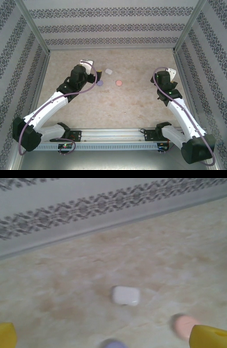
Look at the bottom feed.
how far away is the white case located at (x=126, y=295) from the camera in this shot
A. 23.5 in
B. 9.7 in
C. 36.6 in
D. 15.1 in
D. 15.1 in
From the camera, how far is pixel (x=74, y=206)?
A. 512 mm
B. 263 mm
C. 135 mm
A. 512 mm
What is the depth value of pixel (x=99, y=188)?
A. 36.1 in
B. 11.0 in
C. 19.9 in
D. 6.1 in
C. 19.9 in
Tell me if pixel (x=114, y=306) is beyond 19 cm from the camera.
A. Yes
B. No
A. Yes
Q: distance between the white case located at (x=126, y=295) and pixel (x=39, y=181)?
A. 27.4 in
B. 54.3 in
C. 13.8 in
C. 13.8 in
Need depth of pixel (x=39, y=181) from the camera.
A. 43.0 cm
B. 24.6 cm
A. 43.0 cm
